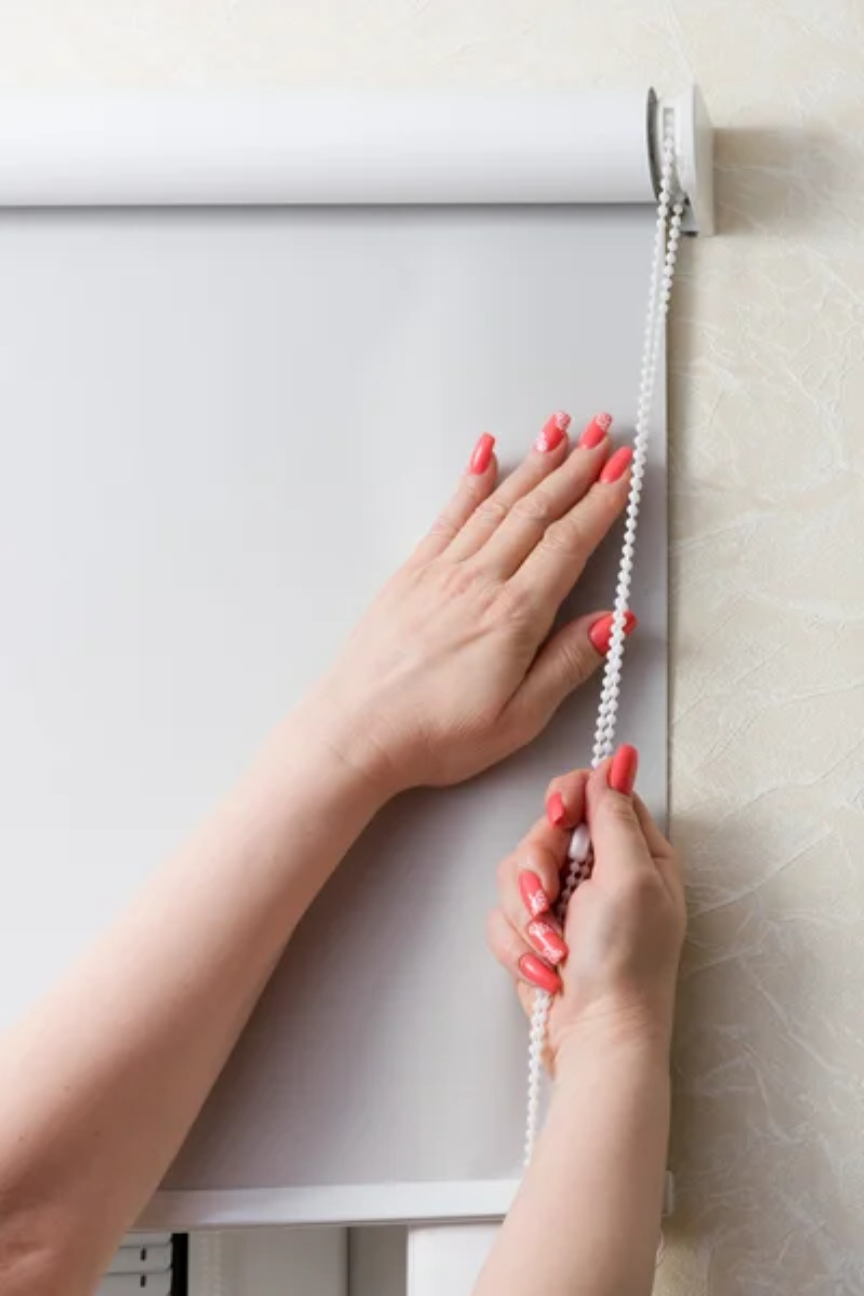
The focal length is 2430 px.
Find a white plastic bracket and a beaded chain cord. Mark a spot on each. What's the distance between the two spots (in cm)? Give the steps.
White plastic bracket: pixel (690, 154), depth ≈ 102.2 cm
Beaded chain cord: pixel (621, 590), depth ≈ 103.3 cm
Difference in the image plane ≈ 18.6 cm
Depth difference = 103.3 - 102.2 = 1.1 cm
Total distance = √(difference in the image plane² + depth difference²) = √(18.6² + 1.1²) = 18.6 cm
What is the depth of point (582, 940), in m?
0.973
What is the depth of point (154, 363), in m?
1.079
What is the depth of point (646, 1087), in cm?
95.6
